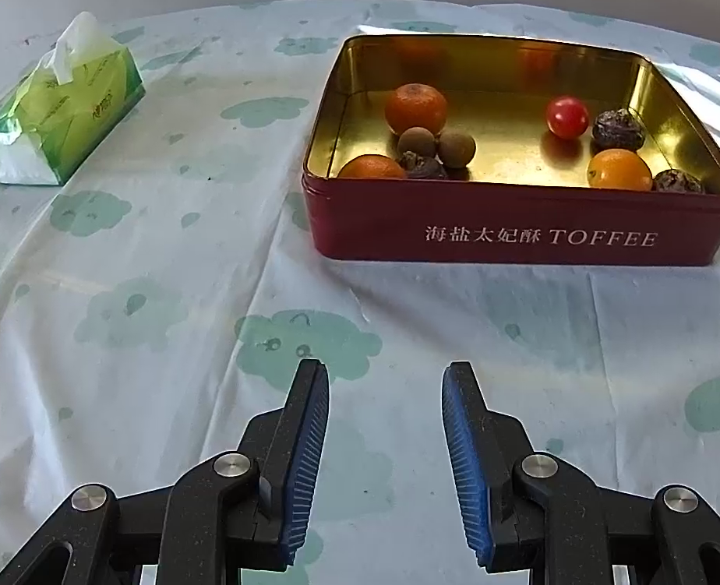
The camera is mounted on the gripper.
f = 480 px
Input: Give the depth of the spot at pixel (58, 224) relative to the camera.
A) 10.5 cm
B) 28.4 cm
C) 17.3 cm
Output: B
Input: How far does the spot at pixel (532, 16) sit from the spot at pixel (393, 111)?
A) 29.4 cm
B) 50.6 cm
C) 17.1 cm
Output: A
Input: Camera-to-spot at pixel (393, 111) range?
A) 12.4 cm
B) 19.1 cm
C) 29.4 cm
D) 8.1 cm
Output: C
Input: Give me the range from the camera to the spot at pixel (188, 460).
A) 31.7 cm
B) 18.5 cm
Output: B
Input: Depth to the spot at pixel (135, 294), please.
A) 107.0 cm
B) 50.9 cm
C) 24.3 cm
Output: C
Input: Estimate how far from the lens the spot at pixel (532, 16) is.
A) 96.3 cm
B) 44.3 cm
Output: B
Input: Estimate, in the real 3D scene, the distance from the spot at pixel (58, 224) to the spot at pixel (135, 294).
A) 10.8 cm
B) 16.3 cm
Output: A
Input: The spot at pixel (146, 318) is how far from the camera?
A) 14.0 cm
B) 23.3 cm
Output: B
